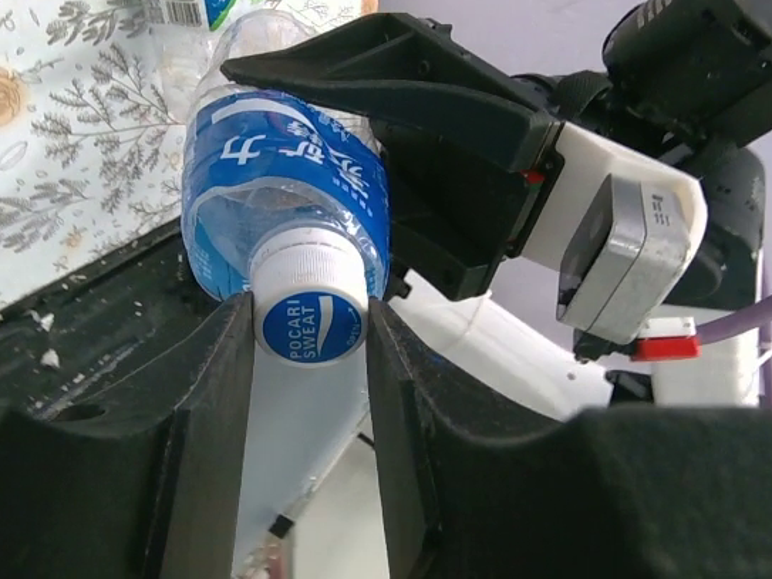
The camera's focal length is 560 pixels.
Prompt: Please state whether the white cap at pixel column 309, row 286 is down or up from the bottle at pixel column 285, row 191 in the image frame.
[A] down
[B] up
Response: [A]

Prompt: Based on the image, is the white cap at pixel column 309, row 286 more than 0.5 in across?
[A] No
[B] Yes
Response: [B]

